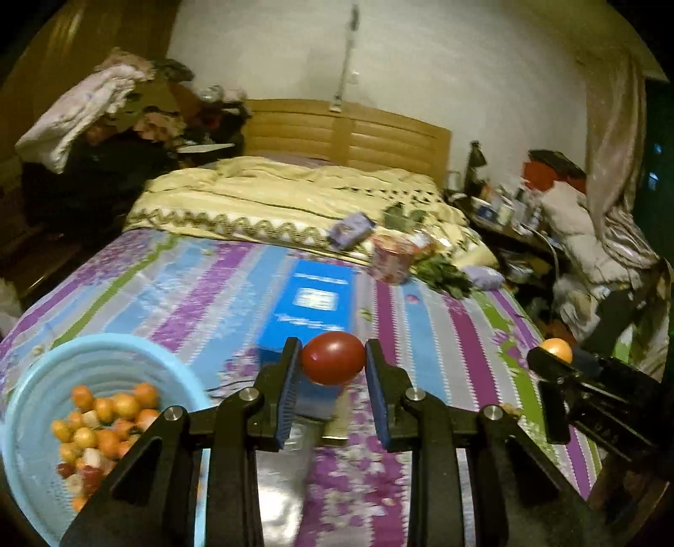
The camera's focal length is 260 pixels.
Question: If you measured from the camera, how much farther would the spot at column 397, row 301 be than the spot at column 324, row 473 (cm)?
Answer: 36.6 cm.

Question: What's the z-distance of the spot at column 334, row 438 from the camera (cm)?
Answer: 29.1 cm.

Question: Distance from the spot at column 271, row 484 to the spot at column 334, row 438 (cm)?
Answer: 12.9 cm.

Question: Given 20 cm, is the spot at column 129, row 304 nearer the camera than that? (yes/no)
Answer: No.

